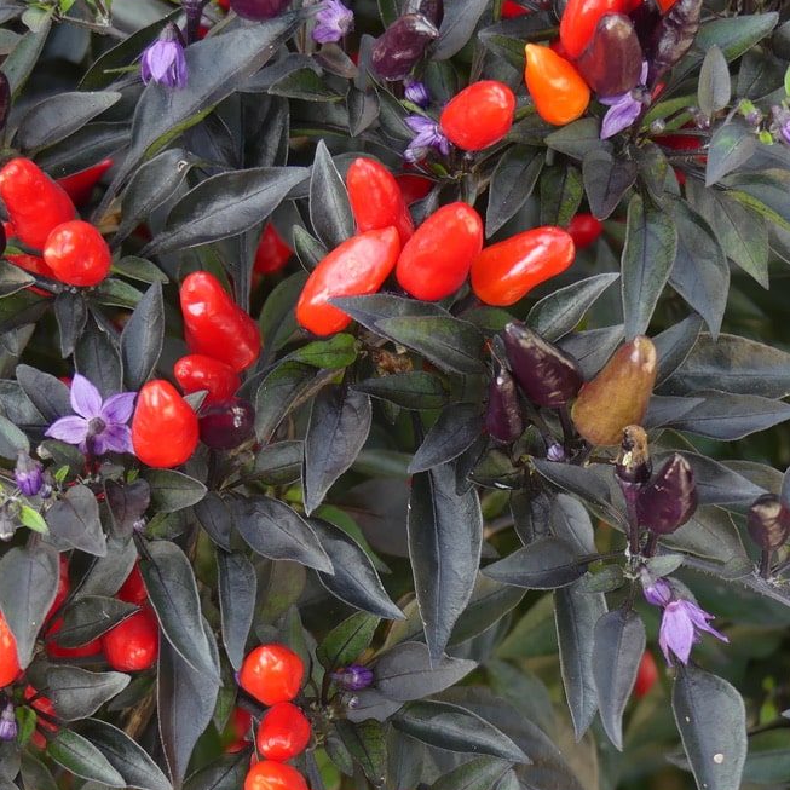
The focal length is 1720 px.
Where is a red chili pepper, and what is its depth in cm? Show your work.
Pixel: (346, 278)
Opposite edges: (303, 327), (395, 228)
Size in pixels = sqrt((395 - 303)^2 + (327 - 228)^2) = 135 px
Actual size: about 2.5 cm
Distance from the camera = focal length * actual size / size in pixels = 1720 * 2.5 / 135 = 31.9 cm
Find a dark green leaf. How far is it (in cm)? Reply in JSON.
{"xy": [714, 742], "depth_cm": 32.3}
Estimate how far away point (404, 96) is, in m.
0.351
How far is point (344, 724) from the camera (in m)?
0.361
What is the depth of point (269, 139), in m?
0.369
